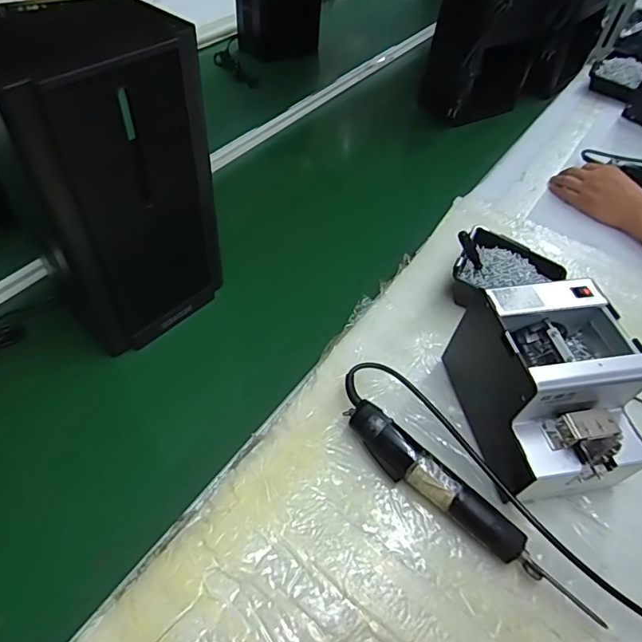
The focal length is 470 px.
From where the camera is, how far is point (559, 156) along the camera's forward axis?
3.182ft

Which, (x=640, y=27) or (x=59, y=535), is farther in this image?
(x=640, y=27)

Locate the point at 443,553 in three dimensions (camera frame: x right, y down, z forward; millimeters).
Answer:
(116, 224, 471)

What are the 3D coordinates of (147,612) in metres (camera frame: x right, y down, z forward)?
(-0.154, 0.257, 0.415)

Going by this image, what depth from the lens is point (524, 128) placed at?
1.048 metres

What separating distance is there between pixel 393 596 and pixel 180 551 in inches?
7.94

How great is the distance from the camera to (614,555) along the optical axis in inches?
19.10

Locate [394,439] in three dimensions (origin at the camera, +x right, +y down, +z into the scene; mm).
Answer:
(76, 124, 507)

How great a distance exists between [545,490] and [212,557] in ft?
1.142

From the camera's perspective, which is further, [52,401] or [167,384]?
[167,384]

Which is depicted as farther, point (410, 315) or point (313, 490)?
point (410, 315)

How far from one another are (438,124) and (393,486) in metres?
0.849

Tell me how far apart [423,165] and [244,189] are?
0.399 metres

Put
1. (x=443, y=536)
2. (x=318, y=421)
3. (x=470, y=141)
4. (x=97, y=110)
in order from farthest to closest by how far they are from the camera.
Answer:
(x=470, y=141), (x=318, y=421), (x=443, y=536), (x=97, y=110)

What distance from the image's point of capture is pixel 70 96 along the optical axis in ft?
1.192

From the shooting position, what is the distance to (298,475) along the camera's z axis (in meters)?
0.502

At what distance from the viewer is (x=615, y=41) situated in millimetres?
1285

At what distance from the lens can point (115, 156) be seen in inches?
16.85

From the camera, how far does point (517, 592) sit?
45.9 centimetres

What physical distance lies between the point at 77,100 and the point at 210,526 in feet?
1.326

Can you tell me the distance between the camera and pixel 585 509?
514mm

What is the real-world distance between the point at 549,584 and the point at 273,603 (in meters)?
0.255

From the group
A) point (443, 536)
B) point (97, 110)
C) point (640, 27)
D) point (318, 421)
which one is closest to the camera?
point (97, 110)
